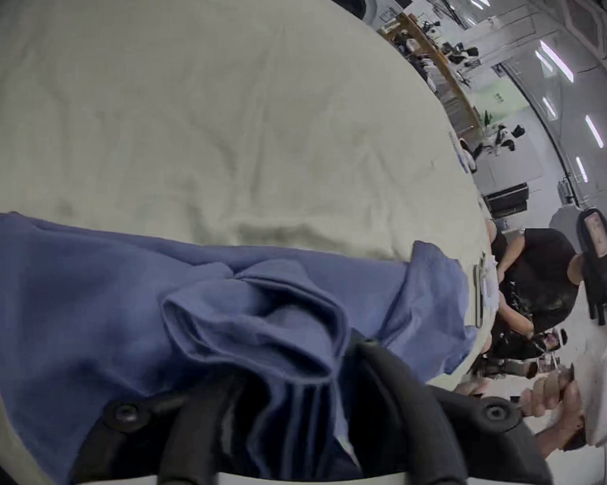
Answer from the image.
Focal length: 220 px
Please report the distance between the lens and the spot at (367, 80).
27.9 cm

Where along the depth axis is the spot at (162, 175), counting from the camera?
9.5 cm

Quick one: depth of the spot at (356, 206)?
18.2 cm

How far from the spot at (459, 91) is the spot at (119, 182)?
212.0 cm

